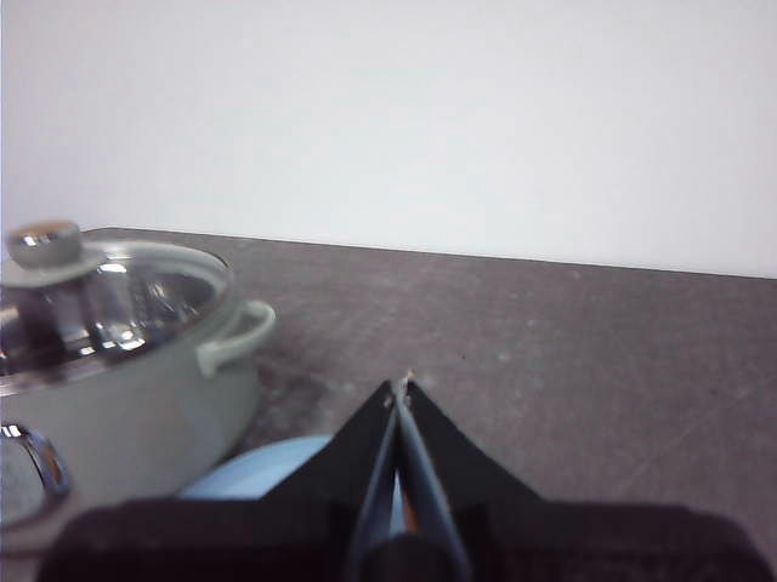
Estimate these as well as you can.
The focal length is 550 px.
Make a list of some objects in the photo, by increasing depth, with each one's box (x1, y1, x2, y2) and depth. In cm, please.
white pot with lid: [0, 222, 276, 555], 32.6 cm
light blue plate: [180, 435, 330, 500], 39.6 cm

